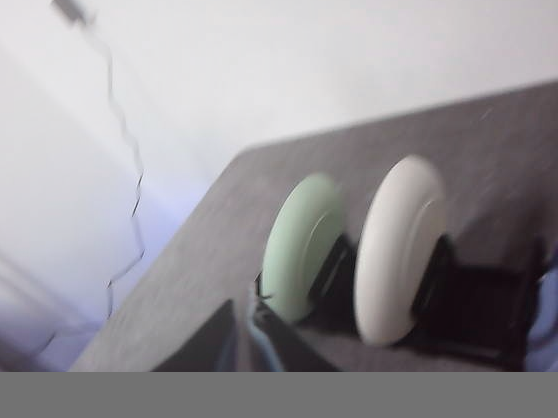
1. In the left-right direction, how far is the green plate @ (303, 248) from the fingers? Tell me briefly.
Just about 2.6 in to the right.
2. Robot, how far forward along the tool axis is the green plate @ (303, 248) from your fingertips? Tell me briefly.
About 13.6 in along the axis.
